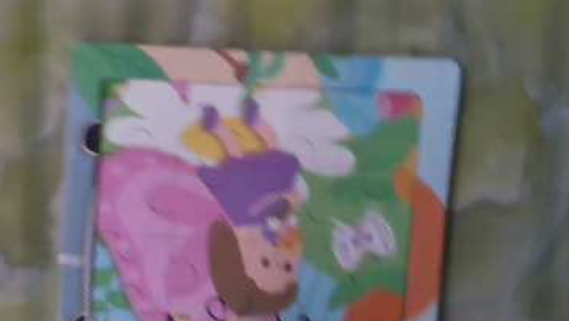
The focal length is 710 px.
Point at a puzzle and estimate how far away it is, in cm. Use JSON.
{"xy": [256, 258], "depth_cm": 27.6}
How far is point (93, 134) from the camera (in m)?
0.274
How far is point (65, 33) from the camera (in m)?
0.276
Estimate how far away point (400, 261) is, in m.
0.275
